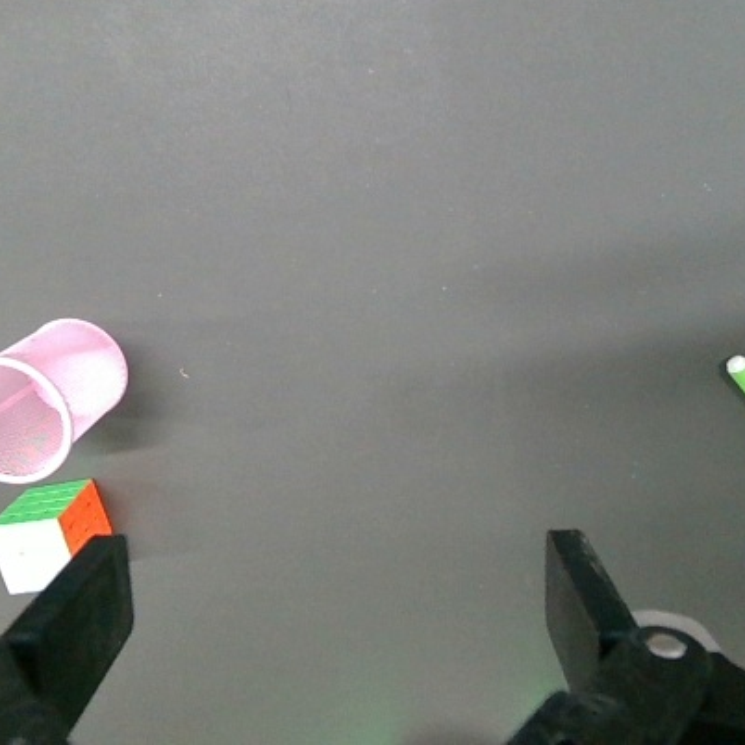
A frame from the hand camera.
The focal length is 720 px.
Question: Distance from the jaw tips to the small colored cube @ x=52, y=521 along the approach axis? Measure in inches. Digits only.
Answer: 13.8

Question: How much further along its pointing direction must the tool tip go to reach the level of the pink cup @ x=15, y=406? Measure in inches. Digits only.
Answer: 14.1

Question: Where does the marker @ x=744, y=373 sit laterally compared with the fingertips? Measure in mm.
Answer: 261 to the right

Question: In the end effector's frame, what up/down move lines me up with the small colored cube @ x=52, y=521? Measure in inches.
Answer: 5.0 down

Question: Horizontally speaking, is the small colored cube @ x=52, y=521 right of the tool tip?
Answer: No

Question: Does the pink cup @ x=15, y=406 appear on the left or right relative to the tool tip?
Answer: left

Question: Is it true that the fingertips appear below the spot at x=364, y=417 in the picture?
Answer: Yes

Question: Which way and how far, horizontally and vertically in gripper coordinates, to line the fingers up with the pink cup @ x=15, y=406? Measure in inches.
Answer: 10.3 to the left; 1.6 down

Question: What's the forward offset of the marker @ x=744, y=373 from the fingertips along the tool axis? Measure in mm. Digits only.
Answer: 337

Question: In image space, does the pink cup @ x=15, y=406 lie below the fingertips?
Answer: No

